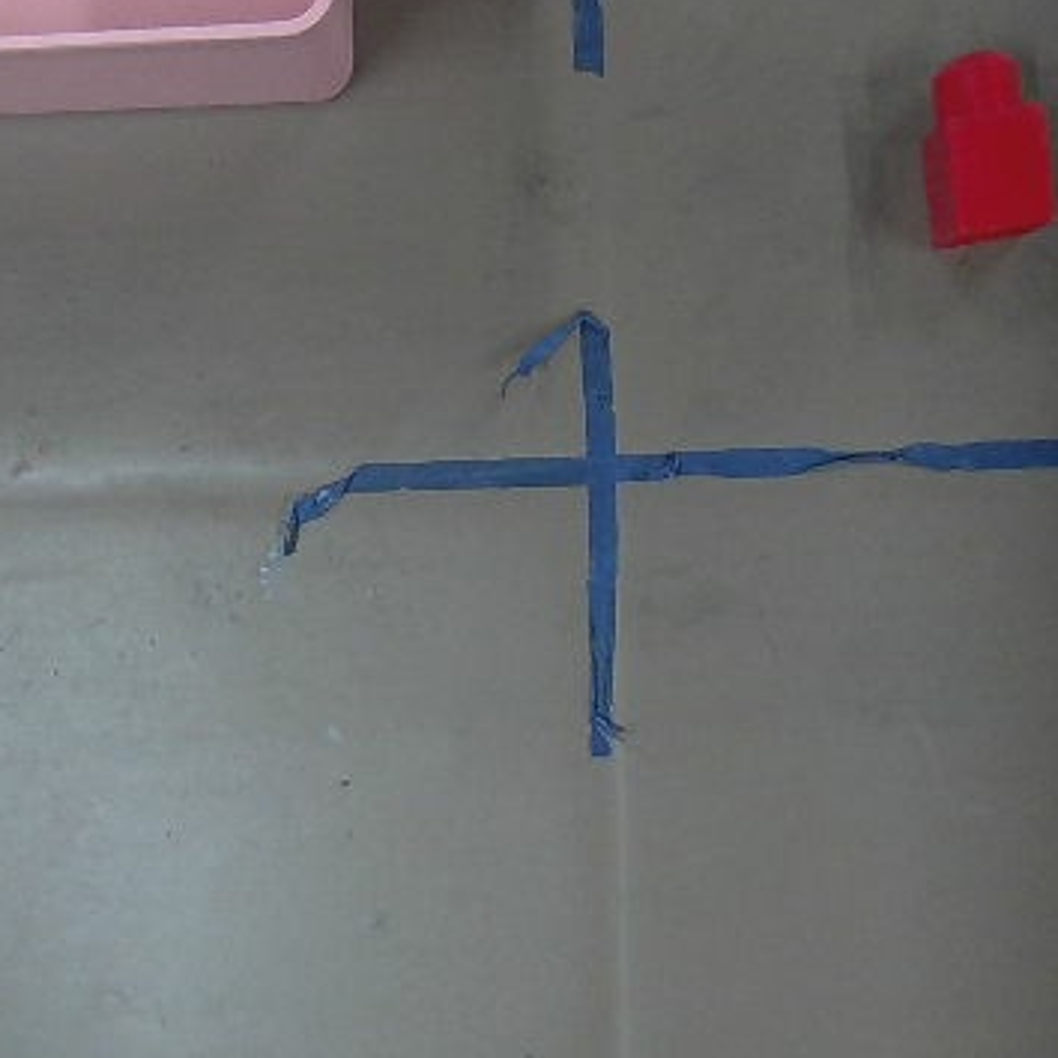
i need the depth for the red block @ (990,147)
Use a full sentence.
In this image, the depth of the red block @ (990,147) is roughly 43.8 cm.
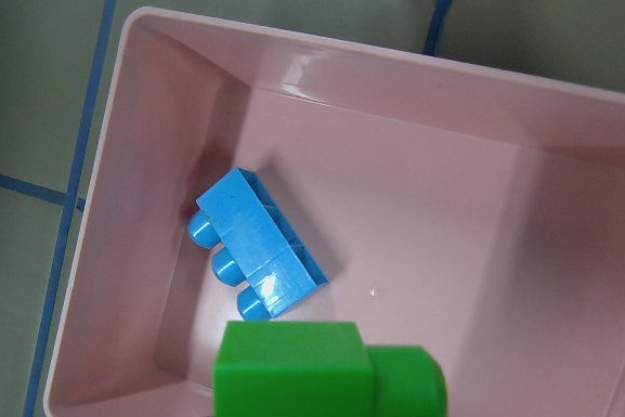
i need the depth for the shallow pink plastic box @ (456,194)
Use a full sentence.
In this image, the depth of the shallow pink plastic box @ (456,194) is roughly 31.8 cm.
